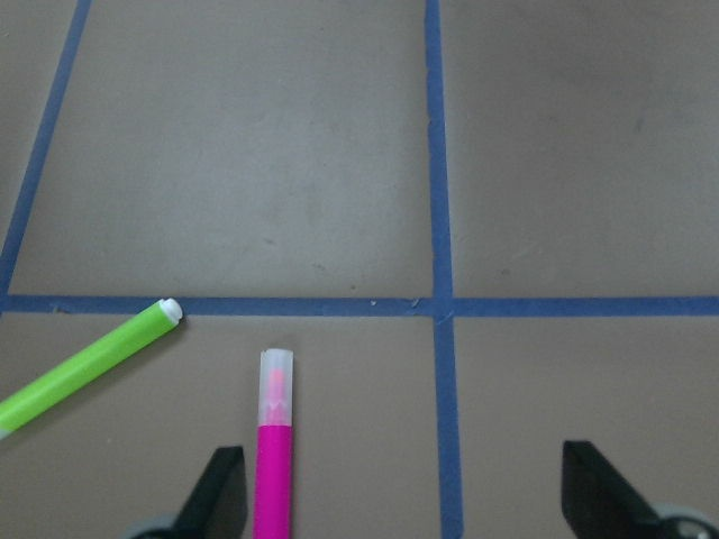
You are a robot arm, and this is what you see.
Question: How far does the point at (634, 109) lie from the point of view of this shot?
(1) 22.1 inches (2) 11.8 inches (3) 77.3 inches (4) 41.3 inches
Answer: 2

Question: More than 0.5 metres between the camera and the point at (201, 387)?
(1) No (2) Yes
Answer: 1

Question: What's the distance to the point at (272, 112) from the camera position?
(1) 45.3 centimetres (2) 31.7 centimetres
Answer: 2

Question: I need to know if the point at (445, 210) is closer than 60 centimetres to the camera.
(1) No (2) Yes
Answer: 2

